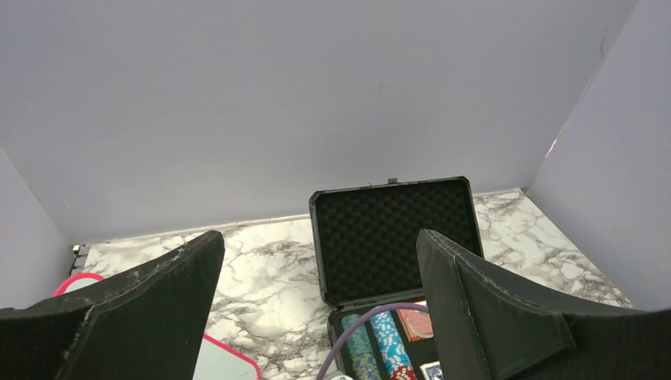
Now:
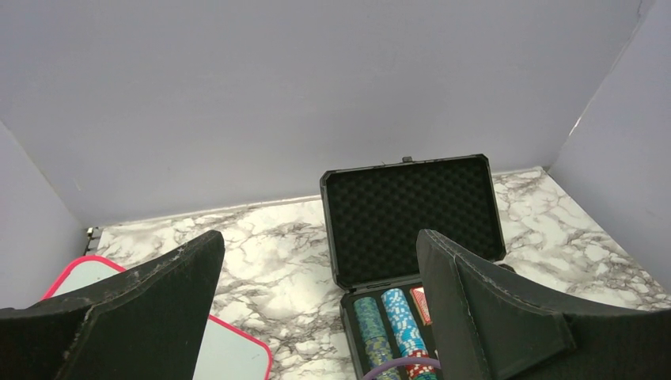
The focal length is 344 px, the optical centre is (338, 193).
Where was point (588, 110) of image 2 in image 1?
[561, 136]
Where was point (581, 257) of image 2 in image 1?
[557, 275]
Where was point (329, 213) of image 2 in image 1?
[318, 232]
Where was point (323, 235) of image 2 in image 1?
[311, 253]
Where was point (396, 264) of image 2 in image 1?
[382, 282]
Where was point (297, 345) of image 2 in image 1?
[285, 362]
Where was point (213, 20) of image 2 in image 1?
[210, 48]
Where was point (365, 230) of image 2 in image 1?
[352, 249]
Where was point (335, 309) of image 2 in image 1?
[323, 326]
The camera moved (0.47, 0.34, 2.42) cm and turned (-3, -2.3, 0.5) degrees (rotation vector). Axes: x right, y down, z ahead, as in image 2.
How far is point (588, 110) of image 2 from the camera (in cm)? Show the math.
Match in image 1: (561, 136)
Lens distortion: small
Without the rotation = (561, 136) rotated by (3, 2.3, -0.5) degrees = (583, 113)
Shift in x = 583 - 588 = -5 px, too small to triangulate
Depth ~ 83.9 cm
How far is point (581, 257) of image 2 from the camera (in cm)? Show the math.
Match in image 1: (557, 275)
Lens distortion: small
Without the rotation = (557, 275) rotated by (3, 2.3, -0.5) degrees = (575, 256)
Shift in x = 575 - 581 = -6 px, too small to triangulate
Depth ~ 73.2 cm
